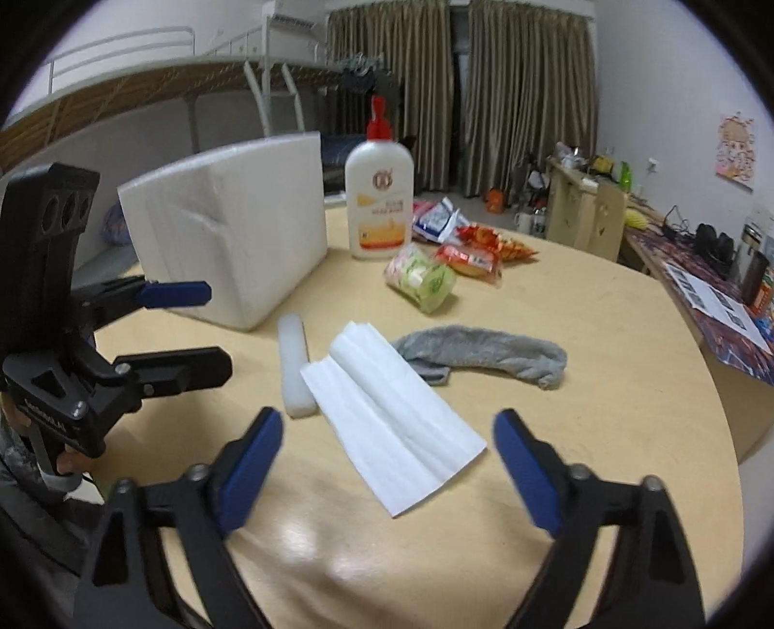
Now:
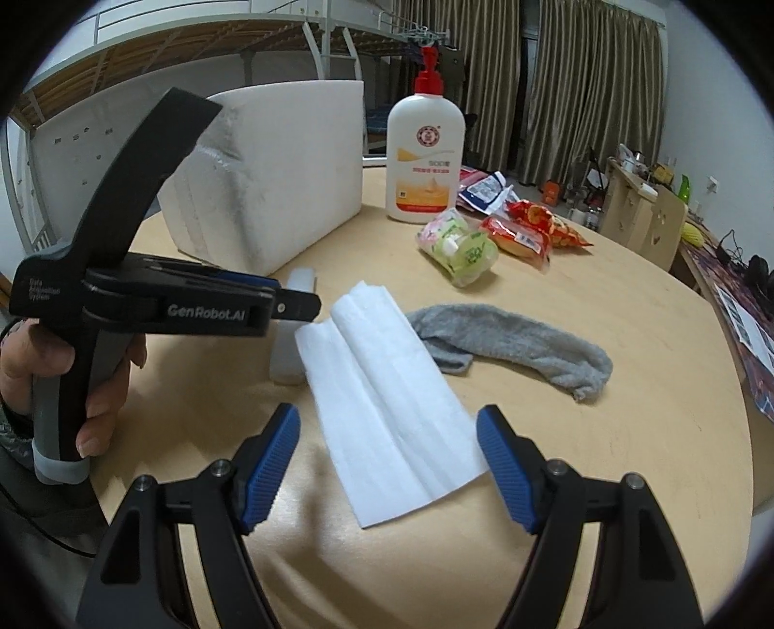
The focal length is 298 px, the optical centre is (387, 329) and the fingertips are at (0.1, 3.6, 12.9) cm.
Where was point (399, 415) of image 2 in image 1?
[404, 422]
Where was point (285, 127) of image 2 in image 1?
[260, 188]
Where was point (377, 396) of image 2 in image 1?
[382, 412]
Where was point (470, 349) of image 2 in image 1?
[447, 363]
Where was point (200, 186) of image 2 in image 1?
[190, 250]
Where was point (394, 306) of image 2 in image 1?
[381, 338]
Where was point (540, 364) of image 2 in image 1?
[505, 364]
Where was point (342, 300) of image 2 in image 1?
[338, 339]
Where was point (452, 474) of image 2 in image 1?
[455, 459]
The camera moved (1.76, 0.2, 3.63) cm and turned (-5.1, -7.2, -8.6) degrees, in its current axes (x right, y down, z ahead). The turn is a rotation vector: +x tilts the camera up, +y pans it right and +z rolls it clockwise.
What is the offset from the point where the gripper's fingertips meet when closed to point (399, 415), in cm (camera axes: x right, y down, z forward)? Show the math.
Same point in image 1: (404, 422)
Lens distortion: small
With the camera's turn undone = (404, 422) rotated by (5.1, 7.2, 8.6) degrees = (429, 399)
Disparity in x = 429 − 399 = 30 px
Pixels from centre = 429 − 387 = 42 px
Depth = (focal length × move right − pixels from centre × move ahead) / disparity = (298 × 1.76 − 42 × 3.63) / 30 = (524.48 − 152.46) / 30 = 372.02 / 30 = 12.4 cm
Right of the camera = (x − centre x) × depth / focal length = (399 − 387) × 12.4 / 298 = 0.5 cm
Down from the camera = (y − centre y) × depth / focal length = (415 − 329) × 12.4 / 298 = 3.6 cm
Offset = (right, down, depth) − fingertips = (0.5, 3.6, 12.4) − (0.1, 3.6, 12.9) = (0.4, 0.0, -0.5) cm
Would the fingertips close on that exact spot? yes
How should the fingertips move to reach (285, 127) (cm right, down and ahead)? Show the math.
Same point in image 1: (260, 188)
Lens distortion: too large to triangulate
Estimated depth ≈ 17.7 cm
Right of the camera ≈ -7.7 cm
Down from the camera ≈ -15.3 cm
Offset = (right, down, depth) − fingertips = (-7.7, -15.3, 17.7) − (0.1, 3.6, 12.9) = (-7.8, -18.9, 4.8) cm
Would the fingertips close on that exact spot? no
